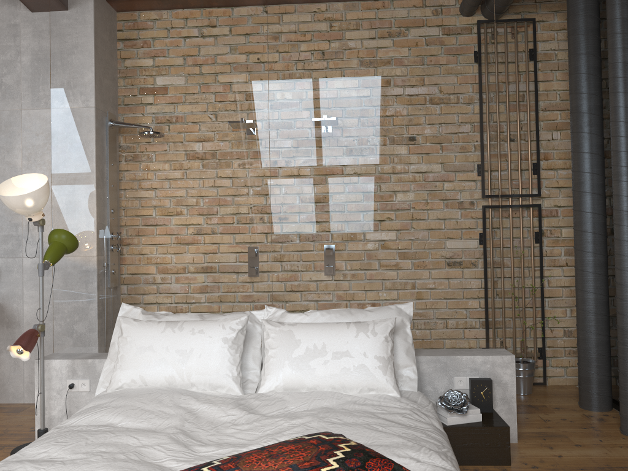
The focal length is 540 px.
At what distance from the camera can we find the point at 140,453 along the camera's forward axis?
1.99 m

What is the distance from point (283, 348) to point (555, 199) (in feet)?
8.97

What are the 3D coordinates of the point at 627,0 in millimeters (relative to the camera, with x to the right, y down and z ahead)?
(1834, -1375, 3180)

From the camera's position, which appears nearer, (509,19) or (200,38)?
(200,38)

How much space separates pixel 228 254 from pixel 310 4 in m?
1.65

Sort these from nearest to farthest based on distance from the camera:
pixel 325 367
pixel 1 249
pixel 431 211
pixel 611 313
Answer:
pixel 325 367 < pixel 431 211 < pixel 611 313 < pixel 1 249

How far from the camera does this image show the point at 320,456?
1.58 meters

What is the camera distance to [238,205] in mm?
3411

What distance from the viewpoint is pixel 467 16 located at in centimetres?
335

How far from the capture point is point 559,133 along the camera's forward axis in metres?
4.35

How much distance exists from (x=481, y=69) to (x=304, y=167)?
1.24 metres

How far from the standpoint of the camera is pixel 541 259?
4244 mm

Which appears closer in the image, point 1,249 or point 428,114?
point 428,114

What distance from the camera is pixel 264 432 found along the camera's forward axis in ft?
7.24

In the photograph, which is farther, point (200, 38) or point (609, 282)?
point (609, 282)

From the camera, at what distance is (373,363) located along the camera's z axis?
2.73m

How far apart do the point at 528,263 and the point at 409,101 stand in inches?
68.9

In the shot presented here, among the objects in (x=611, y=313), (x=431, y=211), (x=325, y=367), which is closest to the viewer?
(x=325, y=367)

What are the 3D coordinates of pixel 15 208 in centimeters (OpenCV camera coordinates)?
(-159, -14, 290)

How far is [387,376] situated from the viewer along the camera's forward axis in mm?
2713

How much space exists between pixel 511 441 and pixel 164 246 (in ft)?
7.75

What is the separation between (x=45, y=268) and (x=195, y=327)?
995 millimetres

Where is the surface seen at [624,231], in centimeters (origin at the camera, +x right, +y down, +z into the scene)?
(181, -2, 317)
